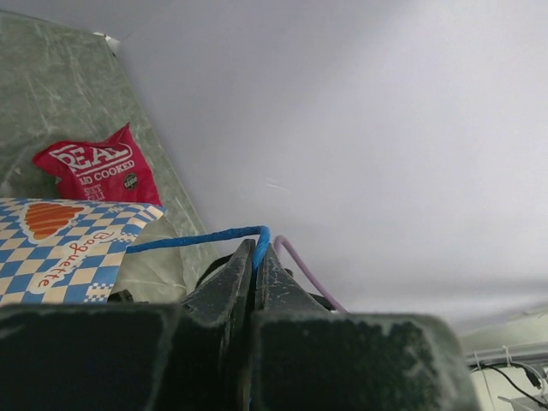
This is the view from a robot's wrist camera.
depth at the spot at (215, 68): 74 cm
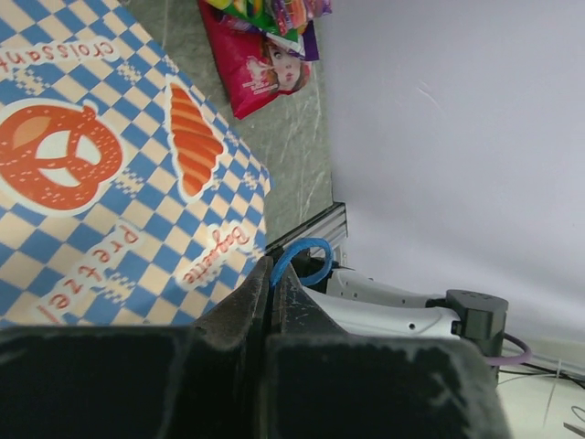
depth at the spot at (28, 232): 14 cm
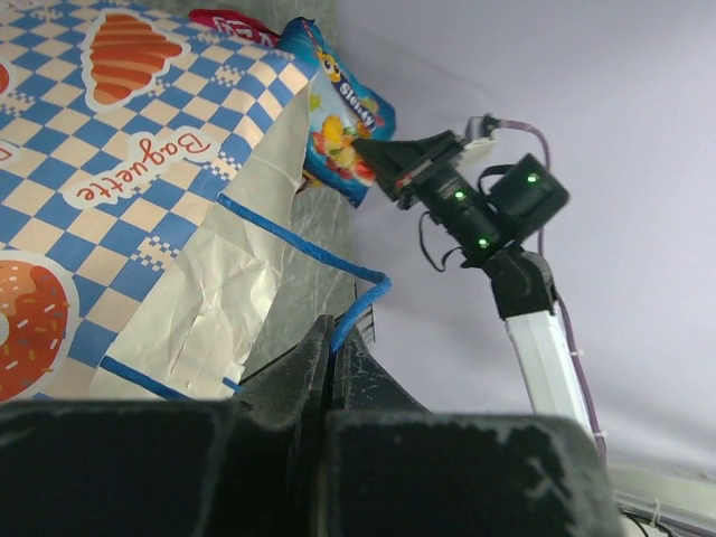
depth at the spot at (611, 96): 63 cm
